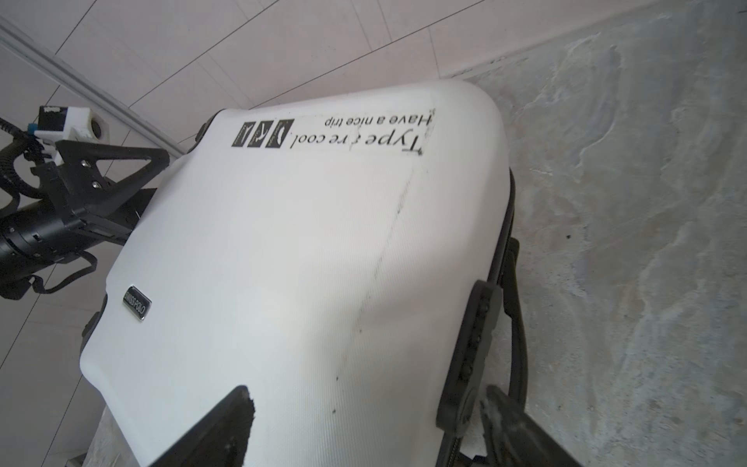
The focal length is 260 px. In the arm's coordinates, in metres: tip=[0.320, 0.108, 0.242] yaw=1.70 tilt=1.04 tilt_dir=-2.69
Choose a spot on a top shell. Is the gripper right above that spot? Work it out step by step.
Top shell: at (283, 263)
Where the gripper would land: (386, 400)
Gap right in the picture ≈ -0.061 m
Gap up in the picture ≈ 0.071 m
Picture right, in the arm's axes = (cos(yaw), sin(yaw)) = (cos(1.70), sin(1.70)) = (-0.129, 0.992)
Picture up, in the arm's axes = (-sin(yaw), cos(yaw)) = (-0.992, -0.129)
Move = gap right * picture right + gap up * picture up = -0.061 * (-0.129, 0.992) + 0.071 * (-0.992, -0.129) = (-0.063, -0.070) m
New position = tip + move = (0.320, 0.108) + (-0.063, -0.070) = (0.257, 0.038) m
Length of the move = sqrt((-0.063)^2 + (-0.070)^2) = 0.094 m
Lined up (within 0.02 m)? 0.094 >= 0.02, so no
